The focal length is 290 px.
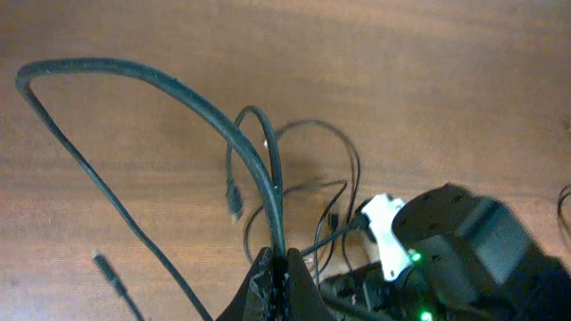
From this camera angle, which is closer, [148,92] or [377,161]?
[148,92]

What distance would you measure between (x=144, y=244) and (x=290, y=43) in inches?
12.81

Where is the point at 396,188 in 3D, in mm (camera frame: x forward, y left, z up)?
(416, -158, -39)

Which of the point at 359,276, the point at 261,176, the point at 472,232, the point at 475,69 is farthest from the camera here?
the point at 475,69

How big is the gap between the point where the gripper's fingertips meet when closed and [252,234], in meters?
0.273

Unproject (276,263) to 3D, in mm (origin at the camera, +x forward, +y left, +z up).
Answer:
(81, 3, -29)

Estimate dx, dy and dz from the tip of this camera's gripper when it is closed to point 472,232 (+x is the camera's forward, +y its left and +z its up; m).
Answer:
(0.066, -0.105, -0.006)

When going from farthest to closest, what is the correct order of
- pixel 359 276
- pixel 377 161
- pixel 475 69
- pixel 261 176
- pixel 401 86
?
pixel 475 69, pixel 401 86, pixel 377 161, pixel 359 276, pixel 261 176

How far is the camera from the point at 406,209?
22.0 cm

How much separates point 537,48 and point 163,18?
64.7 centimetres

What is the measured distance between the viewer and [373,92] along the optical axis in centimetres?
43.4

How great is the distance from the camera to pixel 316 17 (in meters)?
0.433

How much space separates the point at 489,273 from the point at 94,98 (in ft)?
1.352

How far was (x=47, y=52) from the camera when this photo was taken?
34.0 cm

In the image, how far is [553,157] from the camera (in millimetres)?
497

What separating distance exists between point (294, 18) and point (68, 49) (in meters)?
0.296

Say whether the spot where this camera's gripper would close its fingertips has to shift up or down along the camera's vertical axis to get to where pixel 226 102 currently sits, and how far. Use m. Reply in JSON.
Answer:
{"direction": "up", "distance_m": 0.110}

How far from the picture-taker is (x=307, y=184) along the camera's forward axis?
386 mm

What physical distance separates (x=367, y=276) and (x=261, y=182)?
0.226 meters

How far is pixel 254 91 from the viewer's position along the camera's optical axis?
391 millimetres

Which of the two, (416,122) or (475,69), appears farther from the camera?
(475,69)

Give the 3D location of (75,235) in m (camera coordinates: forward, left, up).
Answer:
(0.315, 0.232, -0.082)

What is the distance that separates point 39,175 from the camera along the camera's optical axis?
1.040ft

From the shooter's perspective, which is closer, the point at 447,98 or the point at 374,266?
the point at 374,266

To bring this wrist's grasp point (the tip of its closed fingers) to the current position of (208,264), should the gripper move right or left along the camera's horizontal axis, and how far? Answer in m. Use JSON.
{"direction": "left", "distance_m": 0.092}

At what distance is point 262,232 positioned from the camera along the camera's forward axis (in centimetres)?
36.3

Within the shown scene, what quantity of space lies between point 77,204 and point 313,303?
354 millimetres
